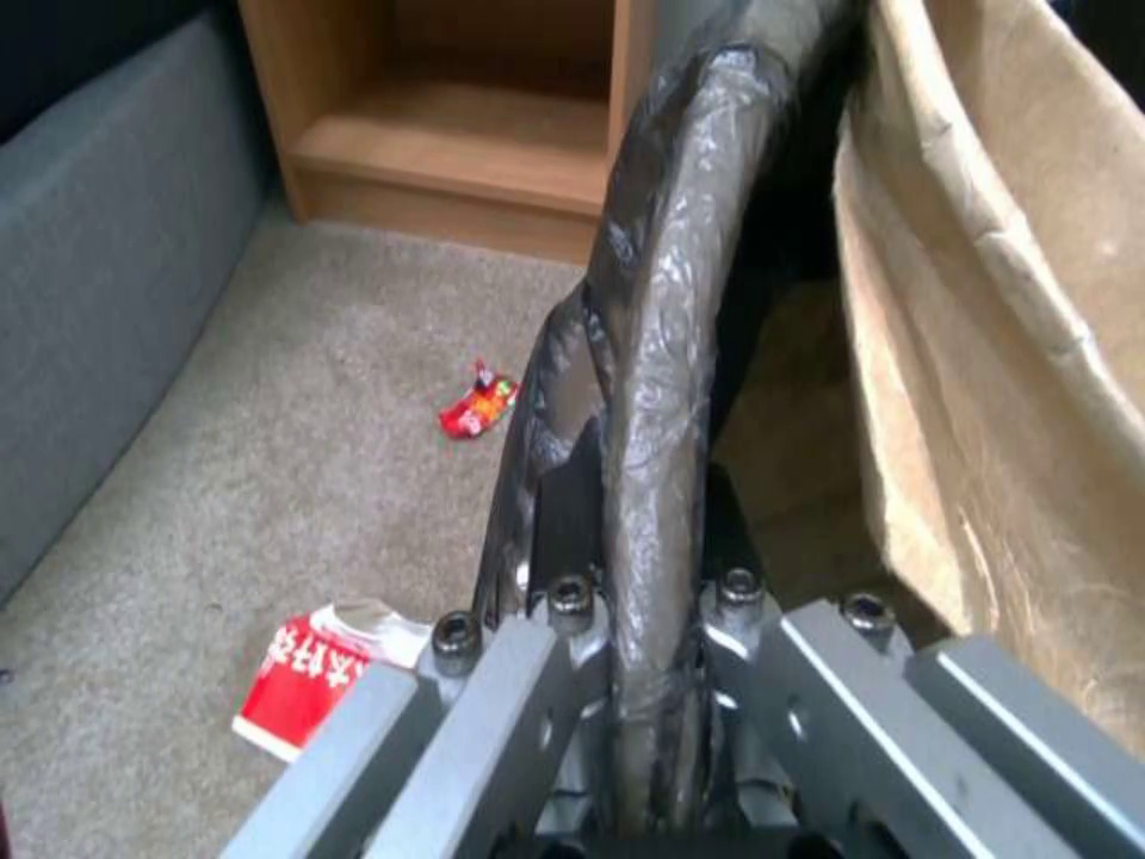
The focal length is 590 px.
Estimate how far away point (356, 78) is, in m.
0.79
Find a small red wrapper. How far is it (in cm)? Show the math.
Pixel: (478, 405)
Edge pixels: (455, 438), (500, 375)
Span in the image = sqrt((500 - 455)**2 + (438 - 375)**2) = 77 px
Physical span ~ 7.3 cm
Distance = focal length * physical span / span in the image = 590 * 7.3 / 77 = 55.9 cm
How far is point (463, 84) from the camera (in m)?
0.80
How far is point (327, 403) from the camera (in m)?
0.54
